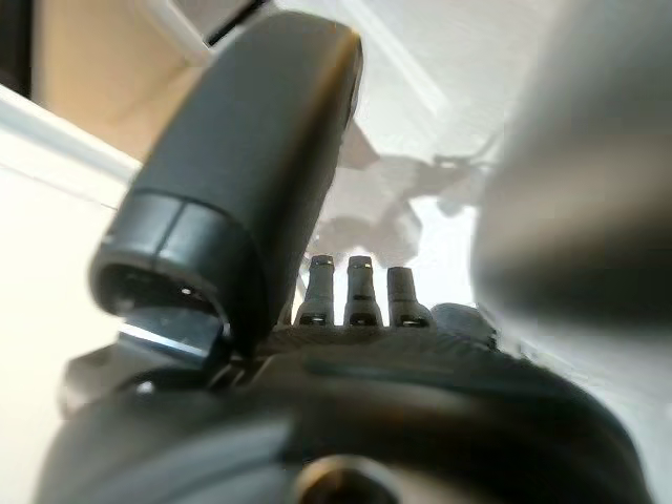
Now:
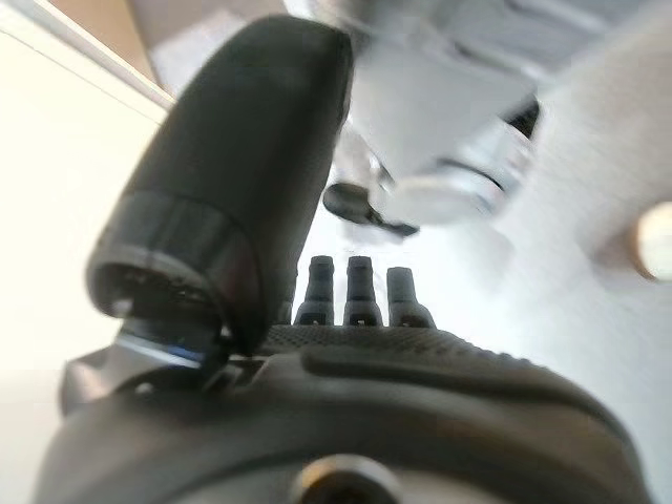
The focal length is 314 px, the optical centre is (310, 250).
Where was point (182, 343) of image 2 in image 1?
moved
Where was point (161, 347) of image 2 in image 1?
moved
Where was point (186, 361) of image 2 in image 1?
moved
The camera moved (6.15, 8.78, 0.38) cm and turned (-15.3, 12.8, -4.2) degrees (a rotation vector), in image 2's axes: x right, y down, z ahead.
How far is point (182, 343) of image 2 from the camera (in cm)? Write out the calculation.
Same point in image 1: it moved, so can't triangulate
Depth ~ 5.9 cm
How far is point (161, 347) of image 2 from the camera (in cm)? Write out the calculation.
Same point in image 1: it moved, so can't triangulate
Depth ~ 5.8 cm
